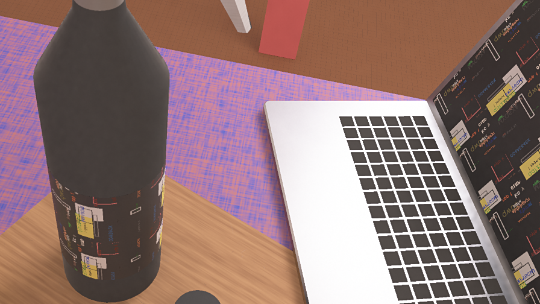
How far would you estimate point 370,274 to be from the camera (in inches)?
23.91

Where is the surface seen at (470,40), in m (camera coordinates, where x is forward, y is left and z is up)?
(2.449, -0.787, 0.439)

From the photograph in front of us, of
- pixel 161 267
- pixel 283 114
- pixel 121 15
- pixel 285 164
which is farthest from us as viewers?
pixel 283 114

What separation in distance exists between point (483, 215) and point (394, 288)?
0.15 metres

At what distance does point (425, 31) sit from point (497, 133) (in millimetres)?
1853

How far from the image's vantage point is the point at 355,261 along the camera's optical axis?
614 millimetres

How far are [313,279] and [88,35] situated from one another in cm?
33.0

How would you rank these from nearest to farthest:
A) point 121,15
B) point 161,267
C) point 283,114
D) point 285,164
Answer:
point 121,15 → point 161,267 → point 285,164 → point 283,114

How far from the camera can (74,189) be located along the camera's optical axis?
44.2 cm

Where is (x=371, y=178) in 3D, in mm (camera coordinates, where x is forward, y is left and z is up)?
(690, -112, -29)

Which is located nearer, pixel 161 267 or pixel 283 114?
pixel 161 267

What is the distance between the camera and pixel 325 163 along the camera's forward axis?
2.280 ft

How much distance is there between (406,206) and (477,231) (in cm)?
7.8

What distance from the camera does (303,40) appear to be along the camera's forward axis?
2.28m

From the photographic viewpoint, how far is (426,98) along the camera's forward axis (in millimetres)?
2173

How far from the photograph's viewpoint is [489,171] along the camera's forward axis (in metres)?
0.68

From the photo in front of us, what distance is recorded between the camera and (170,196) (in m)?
0.65

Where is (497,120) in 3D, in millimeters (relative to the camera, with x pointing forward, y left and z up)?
(682, -249, 34)

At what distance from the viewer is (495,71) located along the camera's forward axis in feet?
2.29

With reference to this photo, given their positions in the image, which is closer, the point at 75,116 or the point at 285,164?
the point at 75,116

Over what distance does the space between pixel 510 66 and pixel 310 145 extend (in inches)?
9.26

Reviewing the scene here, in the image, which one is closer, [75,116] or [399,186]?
[75,116]

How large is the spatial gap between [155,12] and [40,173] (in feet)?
5.58
